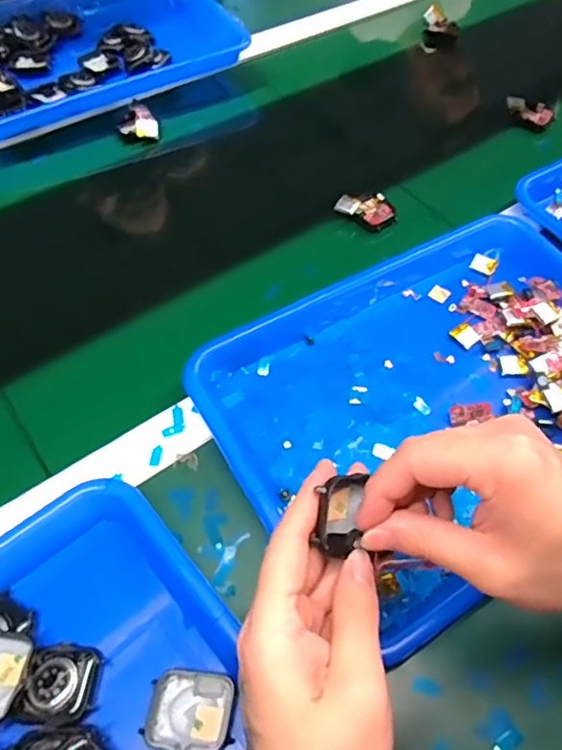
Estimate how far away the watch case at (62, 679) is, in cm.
30.6
